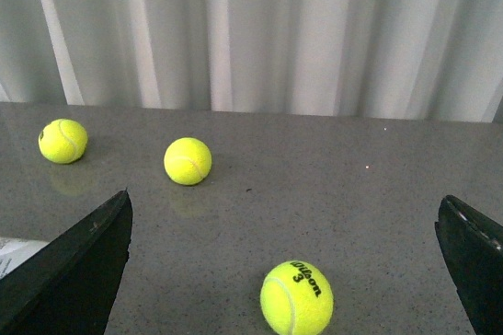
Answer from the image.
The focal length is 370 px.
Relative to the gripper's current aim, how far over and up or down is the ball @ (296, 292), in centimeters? 3.4 to the right; 22.1 down
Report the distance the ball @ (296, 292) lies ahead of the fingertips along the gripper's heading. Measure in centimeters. 12.7
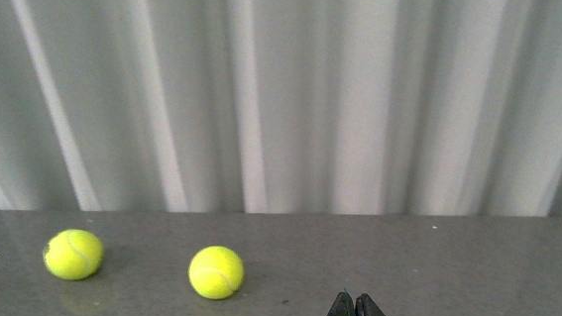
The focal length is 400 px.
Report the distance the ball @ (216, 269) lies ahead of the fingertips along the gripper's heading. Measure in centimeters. 30.9
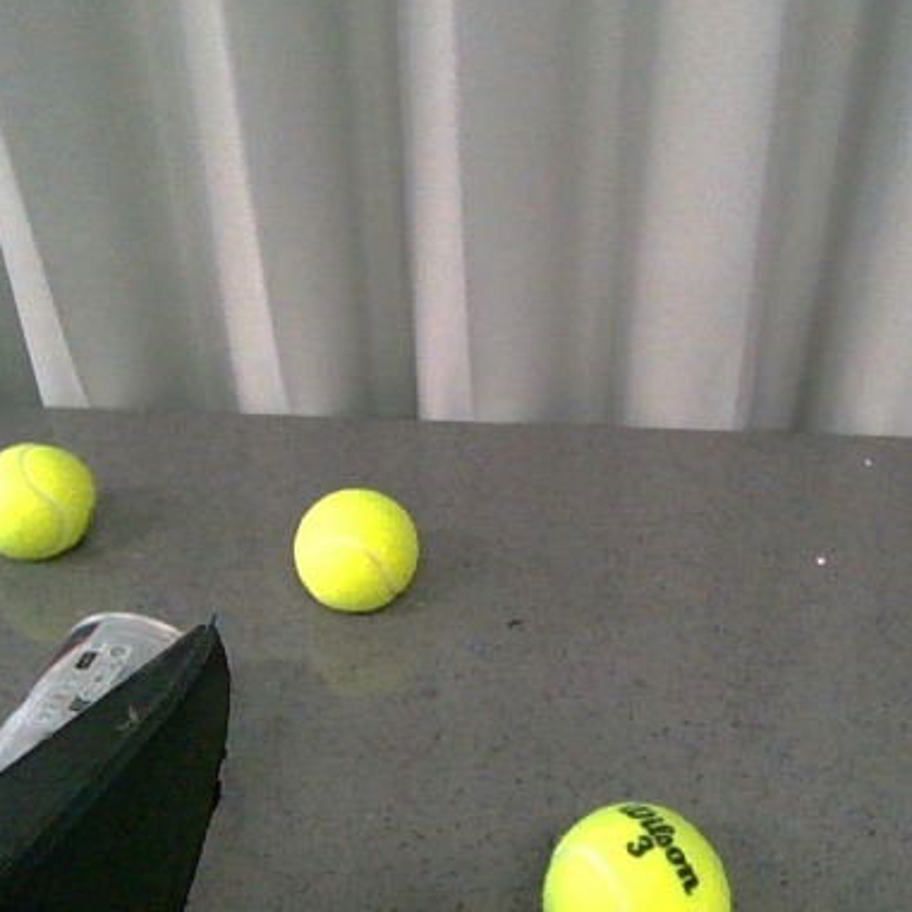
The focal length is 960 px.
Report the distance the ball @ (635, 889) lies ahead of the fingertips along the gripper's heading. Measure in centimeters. 12.6
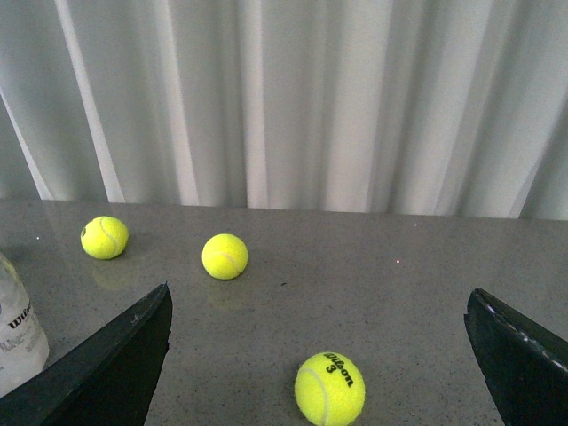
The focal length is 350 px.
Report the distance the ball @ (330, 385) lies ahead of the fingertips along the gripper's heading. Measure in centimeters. 12.3
